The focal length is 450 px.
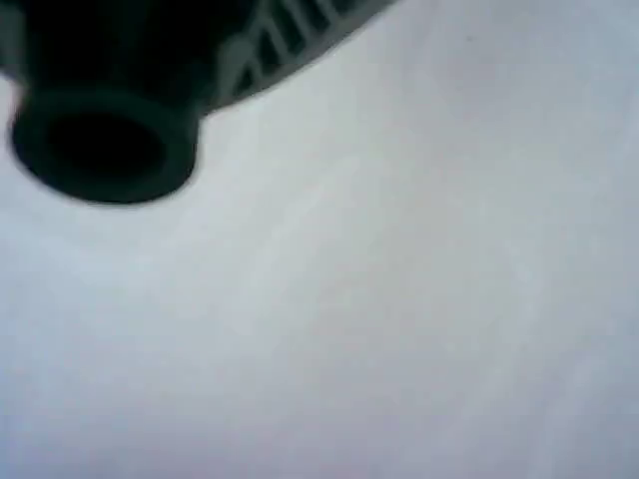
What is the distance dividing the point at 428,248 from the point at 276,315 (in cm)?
8.3

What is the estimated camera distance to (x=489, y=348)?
0.771 ft

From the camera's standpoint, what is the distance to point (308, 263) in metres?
0.221

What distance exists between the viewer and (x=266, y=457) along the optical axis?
249mm

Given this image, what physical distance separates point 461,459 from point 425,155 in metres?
0.170

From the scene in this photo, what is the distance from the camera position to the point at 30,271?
0.219 m

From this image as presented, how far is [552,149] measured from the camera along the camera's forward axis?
0.686 ft

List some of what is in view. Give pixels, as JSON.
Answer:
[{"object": "black sleeve", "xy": [101, 150]}]

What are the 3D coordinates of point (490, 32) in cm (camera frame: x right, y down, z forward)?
(6.9, -9.0, 19.5)

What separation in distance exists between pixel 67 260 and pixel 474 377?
21.4 centimetres

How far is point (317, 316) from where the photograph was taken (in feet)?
0.750

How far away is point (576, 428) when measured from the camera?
24.8 cm

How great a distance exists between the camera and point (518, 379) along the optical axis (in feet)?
0.787

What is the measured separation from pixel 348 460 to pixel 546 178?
7.12 inches

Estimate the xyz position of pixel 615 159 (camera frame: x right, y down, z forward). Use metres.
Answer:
(0.133, -0.038, 0.211)
